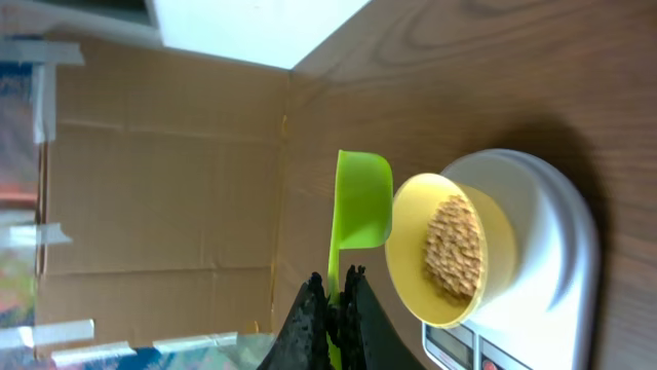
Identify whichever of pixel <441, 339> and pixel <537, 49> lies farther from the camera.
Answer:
pixel <441, 339>
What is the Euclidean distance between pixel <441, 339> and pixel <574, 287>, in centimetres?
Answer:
15.2 centimeters
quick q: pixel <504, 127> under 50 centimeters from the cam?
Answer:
yep
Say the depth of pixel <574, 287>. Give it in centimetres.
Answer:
21.8 centimeters
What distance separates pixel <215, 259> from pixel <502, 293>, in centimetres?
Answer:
86.3 centimeters
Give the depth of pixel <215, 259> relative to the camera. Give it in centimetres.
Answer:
96.4 centimeters
